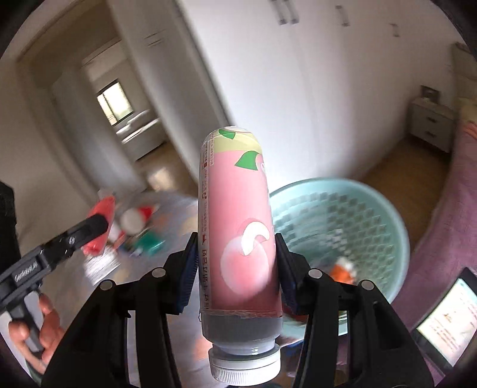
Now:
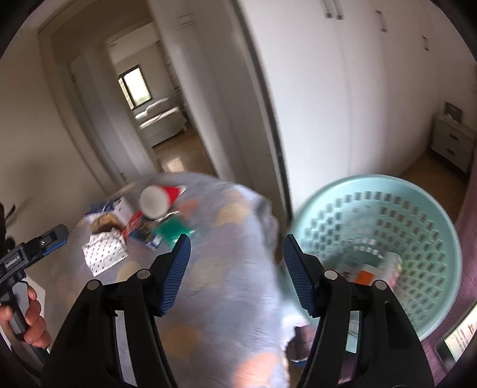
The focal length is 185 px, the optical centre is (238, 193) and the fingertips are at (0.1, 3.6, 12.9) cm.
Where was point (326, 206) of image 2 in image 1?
[273, 210]
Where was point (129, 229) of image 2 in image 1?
[119, 243]
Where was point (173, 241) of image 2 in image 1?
[151, 250]
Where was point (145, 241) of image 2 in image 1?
[129, 252]
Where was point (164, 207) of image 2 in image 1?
[142, 224]
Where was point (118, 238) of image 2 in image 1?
[110, 251]
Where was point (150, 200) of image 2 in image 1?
[131, 219]
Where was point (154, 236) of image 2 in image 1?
[136, 248]
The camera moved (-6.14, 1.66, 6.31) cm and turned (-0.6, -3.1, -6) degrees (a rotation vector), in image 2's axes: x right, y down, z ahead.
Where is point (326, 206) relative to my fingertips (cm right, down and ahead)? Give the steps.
In image 1: (273, 210)
Lens distortion: too large to triangulate
Depth ≈ 25.5 cm
Right of the camera ≈ 13.3 cm
Down from the camera ≈ 1.8 cm
From the fingertips = (right, down, depth) - fingertips = (13.3, 1.8, 25.5) - (0.1, 3.6, 12.9) = (13.2, -1.8, 12.6) cm
Would closing now pinch that exact spot? no
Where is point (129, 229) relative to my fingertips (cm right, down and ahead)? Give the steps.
In image 1: (119, 243)
Lens distortion: too large to triangulate
Depth ≈ 27.5 cm
Right of the camera ≈ -18.7 cm
Down from the camera ≈ 6.1 cm
From the fingertips = (right, down, depth) - fingertips = (-18.7, 6.1, 27.5) - (0.1, 3.6, 12.9) = (-18.8, 2.5, 14.6) cm
Would closing now pinch that exact spot? no
